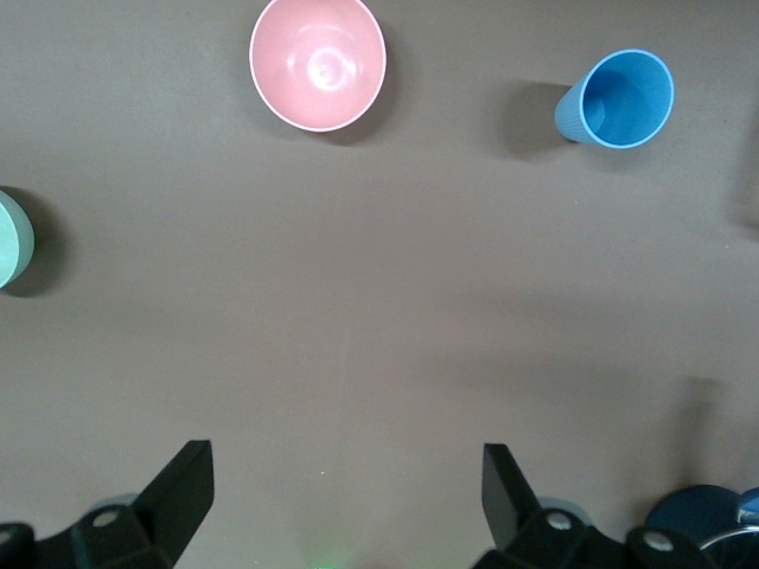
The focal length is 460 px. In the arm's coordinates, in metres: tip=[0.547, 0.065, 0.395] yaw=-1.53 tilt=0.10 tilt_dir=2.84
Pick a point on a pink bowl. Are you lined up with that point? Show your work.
Pink bowl: at (317, 50)
Spot straight below the gripper: (381, 266)
Gap right in the picture ≈ -0.064 m
Gap up in the picture ≈ 0.236 m
Picture right, in the arm's axes = (cos(yaw), sin(yaw)) = (cos(-1.53), sin(-1.53)) = (0.041, -0.999)
Picture up, in the arm's axes = (-sin(yaw), cos(yaw)) = (0.999, 0.041)
Move = gap right * picture right + gap up * picture up = -0.064 * (0.041, -0.999) + 0.236 * (0.999, 0.041) = (0.233, 0.074) m
Target = tip + move = (0.547, 0.065) + (0.233, 0.074) = (0.780, 0.139) m
Distance to move = sqrt(0.233^2 + 0.074^2) = 0.244 m
Lined up (within 0.02 m)? 0.244 >= 0.02, so no
